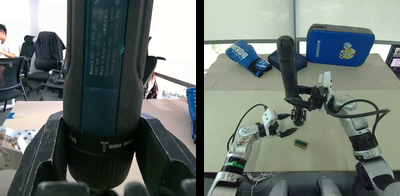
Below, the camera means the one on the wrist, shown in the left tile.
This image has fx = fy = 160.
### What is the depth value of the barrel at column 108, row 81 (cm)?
That's 6.3 cm.

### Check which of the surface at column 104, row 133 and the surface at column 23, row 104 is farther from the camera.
The surface at column 23, row 104 is further.

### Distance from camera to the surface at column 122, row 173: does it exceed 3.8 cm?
Yes.

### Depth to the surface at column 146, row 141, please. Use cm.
7.3 cm from the camera.

